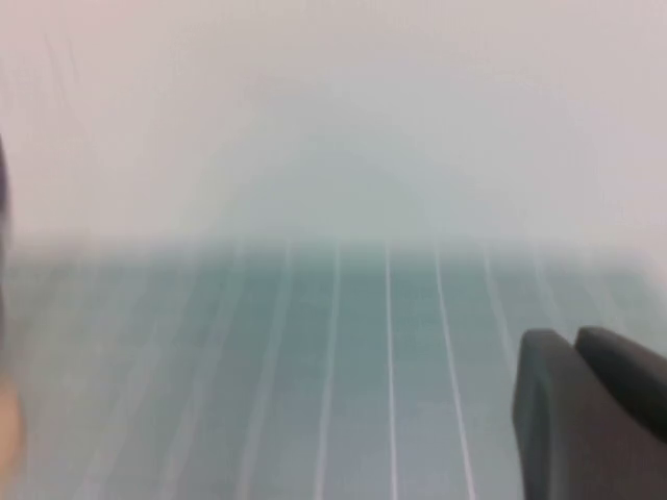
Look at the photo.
<question>Work out how much farther pixel (621, 378) lies from the camera than pixel (560, 484) does. No need to be exact.</question>
<answer>1 inch</answer>
<question>Depth to pixel (610, 465), please.
(A) 1 inch
(B) 3 inches
(C) 6 inches</question>
<answer>(B) 3 inches</answer>
<question>Tell me if pixel (641, 404) is beyond 8 inches from the camera.
(A) No
(B) Yes</question>
<answer>(A) No</answer>
<question>I need to know if pixel (609, 432) is closer than 2 inches to the camera.
(A) No
(B) Yes</question>
<answer>(A) No</answer>
